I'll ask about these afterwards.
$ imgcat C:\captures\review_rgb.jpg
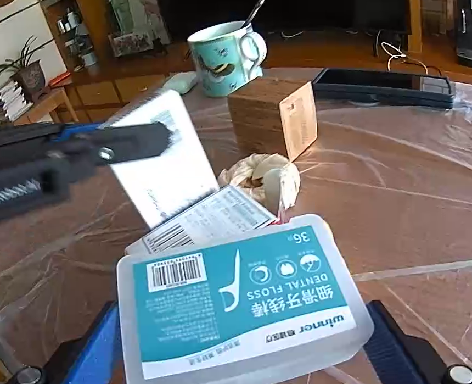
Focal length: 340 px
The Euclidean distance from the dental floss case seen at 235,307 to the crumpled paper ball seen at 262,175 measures 144 millimetres.
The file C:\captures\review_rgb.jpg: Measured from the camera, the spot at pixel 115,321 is 100 millimetres away.
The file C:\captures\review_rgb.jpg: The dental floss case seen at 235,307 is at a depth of 99 millimetres.
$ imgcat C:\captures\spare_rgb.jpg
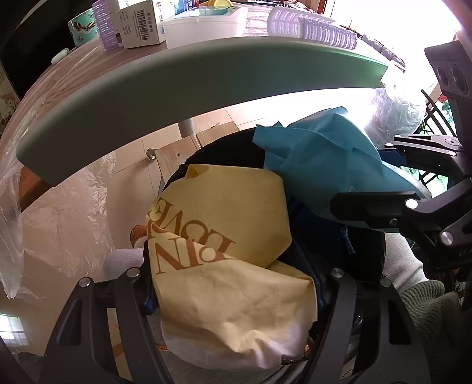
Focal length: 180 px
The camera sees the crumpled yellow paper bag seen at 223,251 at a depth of 78 millimetres.
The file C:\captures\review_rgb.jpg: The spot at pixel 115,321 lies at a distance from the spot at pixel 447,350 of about 154 millimetres.
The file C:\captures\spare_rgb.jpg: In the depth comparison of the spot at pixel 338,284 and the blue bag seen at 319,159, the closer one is the spot at pixel 338,284.
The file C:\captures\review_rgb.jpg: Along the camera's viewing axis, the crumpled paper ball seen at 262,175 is 234 millimetres out.
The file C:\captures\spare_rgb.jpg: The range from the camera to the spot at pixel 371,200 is 73 millimetres.
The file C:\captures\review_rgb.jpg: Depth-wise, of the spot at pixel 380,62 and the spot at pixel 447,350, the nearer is the spot at pixel 447,350.
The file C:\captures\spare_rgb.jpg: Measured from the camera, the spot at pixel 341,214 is 87 millimetres away.
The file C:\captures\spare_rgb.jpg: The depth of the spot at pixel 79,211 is 302 millimetres.
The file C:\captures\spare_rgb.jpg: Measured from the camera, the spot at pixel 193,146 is 466 millimetres away.
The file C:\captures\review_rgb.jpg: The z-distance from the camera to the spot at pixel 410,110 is 300 millimetres.
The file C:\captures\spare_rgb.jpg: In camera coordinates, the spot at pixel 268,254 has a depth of 87 millimetres.
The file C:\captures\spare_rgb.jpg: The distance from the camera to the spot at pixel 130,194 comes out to 854 millimetres.
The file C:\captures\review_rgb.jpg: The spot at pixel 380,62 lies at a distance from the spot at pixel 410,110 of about 971 millimetres.
